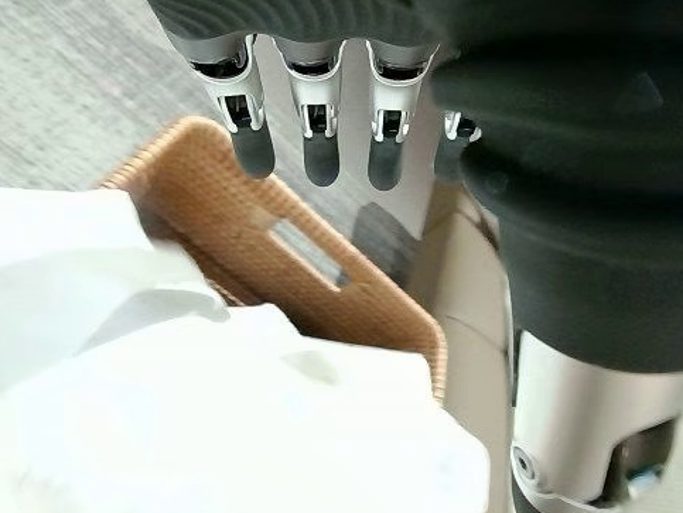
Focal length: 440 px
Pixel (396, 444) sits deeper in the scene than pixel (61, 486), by 10 centimetres.
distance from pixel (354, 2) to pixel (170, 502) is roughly 15 centimetres
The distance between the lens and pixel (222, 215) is 35 centimetres.
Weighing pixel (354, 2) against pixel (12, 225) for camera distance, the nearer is pixel (354, 2).
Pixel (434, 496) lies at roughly 23 centimetres from the camera.
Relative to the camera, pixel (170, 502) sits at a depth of 14 centimetres.
